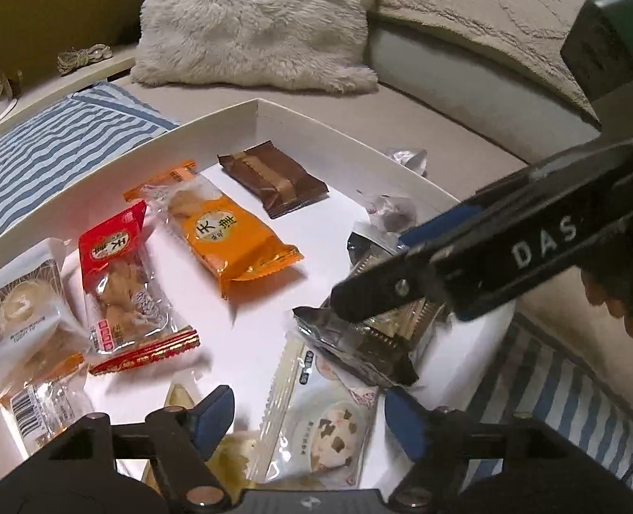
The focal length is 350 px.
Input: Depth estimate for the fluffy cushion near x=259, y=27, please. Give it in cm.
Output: 38.5 centimetres
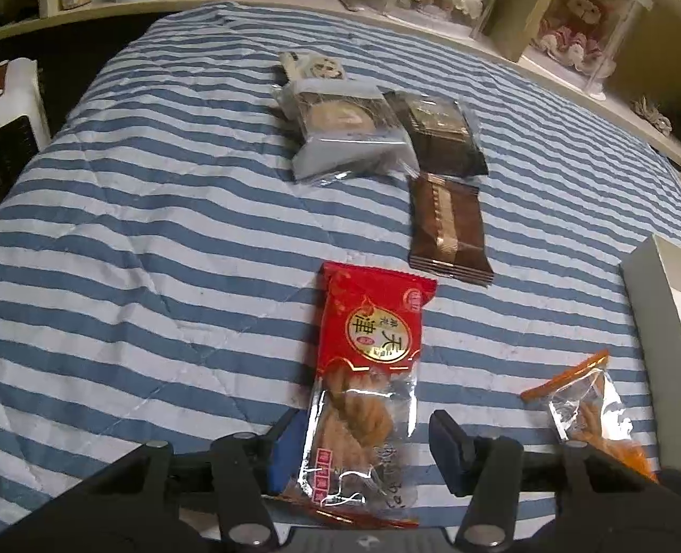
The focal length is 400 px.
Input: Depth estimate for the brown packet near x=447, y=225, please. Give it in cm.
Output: 24.5 centimetres
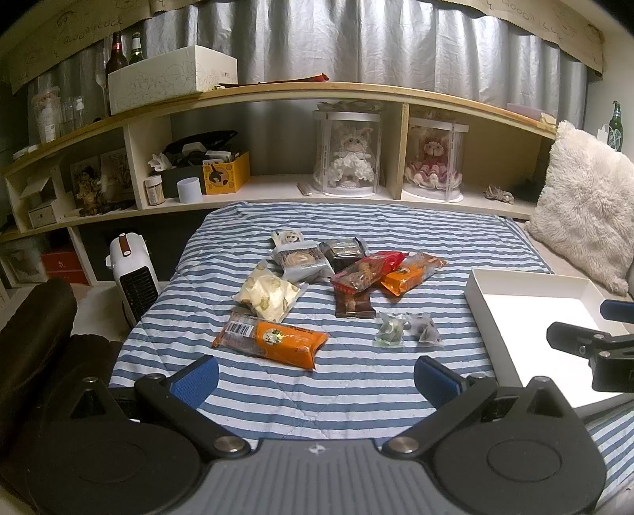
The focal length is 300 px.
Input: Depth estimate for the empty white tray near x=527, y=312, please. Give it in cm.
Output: 41.7 centimetres
